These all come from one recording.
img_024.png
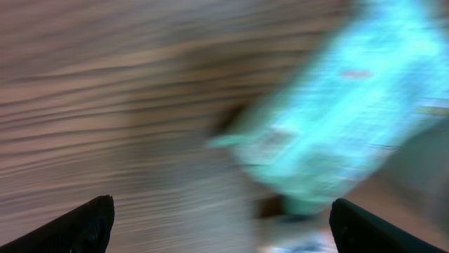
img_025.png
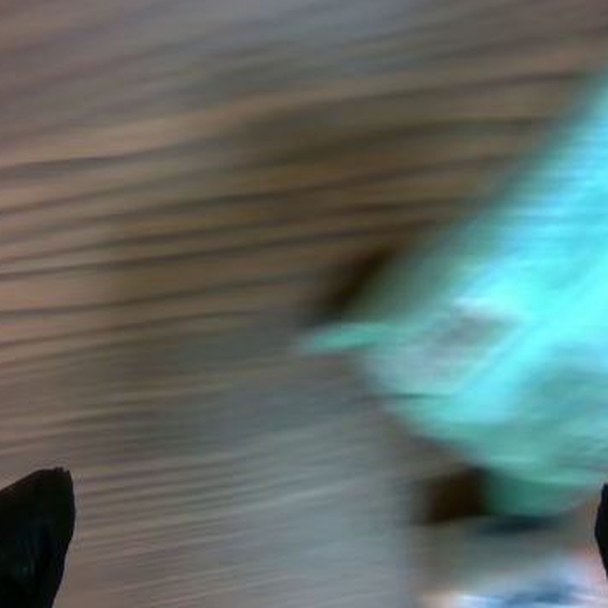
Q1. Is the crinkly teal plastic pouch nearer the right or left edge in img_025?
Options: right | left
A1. right

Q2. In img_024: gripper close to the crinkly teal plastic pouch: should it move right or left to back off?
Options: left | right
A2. left

